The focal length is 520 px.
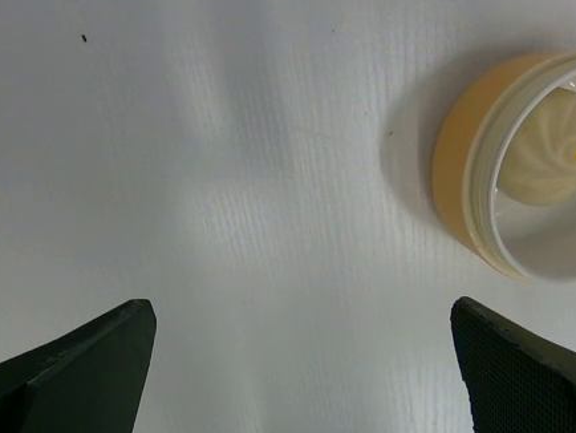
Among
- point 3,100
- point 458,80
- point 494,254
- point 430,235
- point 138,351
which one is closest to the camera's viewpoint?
point 138,351

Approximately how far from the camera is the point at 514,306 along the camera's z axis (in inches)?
12.82

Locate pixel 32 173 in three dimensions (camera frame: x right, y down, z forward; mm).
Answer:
(-116, -19, 237)

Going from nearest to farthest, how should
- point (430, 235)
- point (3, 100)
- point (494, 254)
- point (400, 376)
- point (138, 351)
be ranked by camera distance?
1. point (138, 351)
2. point (3, 100)
3. point (494, 254)
4. point (430, 235)
5. point (400, 376)

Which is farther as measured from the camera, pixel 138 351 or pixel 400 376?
pixel 400 376

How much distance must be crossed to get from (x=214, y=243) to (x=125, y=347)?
0.142 meters

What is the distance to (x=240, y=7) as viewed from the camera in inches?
9.34

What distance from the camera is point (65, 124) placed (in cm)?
23.4

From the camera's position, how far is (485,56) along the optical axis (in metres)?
0.271

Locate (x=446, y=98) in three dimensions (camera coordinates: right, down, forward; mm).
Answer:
(83, -61, 273)

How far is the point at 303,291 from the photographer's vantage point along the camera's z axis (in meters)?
0.287

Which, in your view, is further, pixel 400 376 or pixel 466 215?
pixel 400 376

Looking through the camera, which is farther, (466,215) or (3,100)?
(466,215)

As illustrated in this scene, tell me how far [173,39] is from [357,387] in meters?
0.222

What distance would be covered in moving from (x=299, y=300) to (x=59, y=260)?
125mm

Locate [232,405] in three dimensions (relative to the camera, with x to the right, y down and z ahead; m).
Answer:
(-0.032, 0.111, 0.298)

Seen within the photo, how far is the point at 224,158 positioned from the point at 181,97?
0.035 metres

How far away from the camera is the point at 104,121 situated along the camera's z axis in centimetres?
23.8

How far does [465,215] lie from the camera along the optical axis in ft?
0.824

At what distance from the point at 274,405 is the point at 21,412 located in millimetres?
241

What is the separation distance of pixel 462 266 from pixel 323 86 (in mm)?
137

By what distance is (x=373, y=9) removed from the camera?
0.251 m

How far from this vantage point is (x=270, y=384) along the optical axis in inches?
11.80
